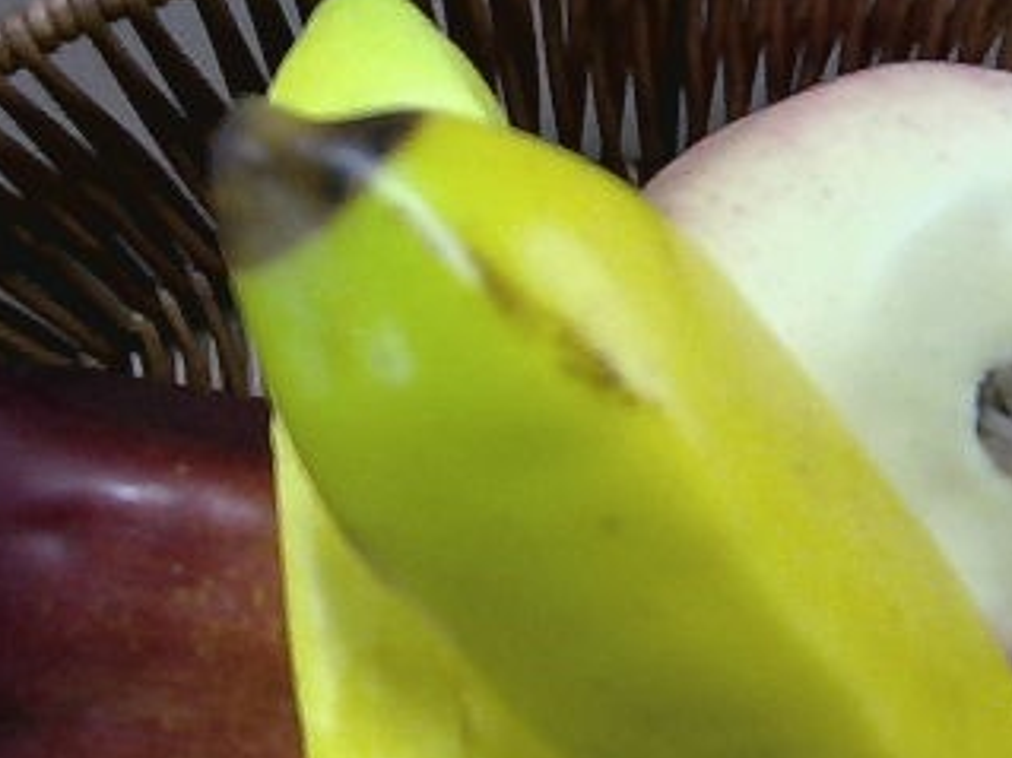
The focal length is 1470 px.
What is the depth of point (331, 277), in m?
0.113
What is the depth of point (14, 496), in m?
0.174
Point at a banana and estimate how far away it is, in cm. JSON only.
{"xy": [553, 429], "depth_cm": 11.1}
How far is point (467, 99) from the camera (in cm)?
14.3
